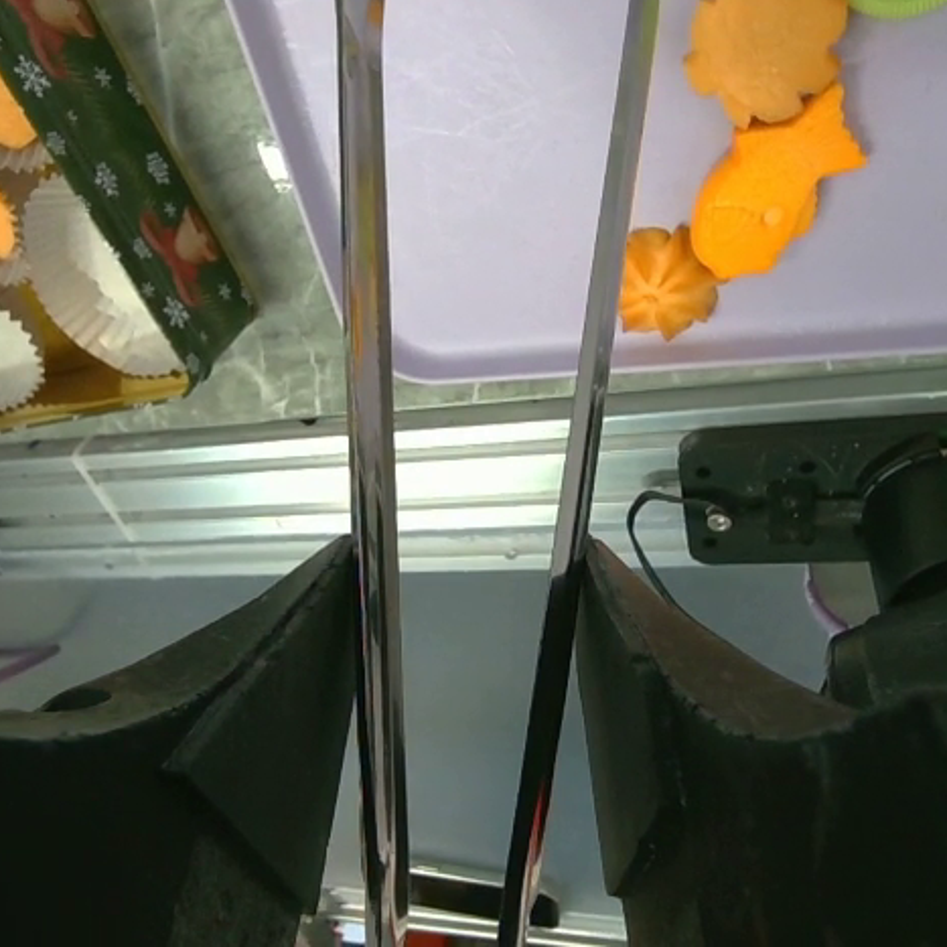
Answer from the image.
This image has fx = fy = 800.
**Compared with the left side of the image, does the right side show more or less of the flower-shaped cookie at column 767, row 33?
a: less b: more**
b

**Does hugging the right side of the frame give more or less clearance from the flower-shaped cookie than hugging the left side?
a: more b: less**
b

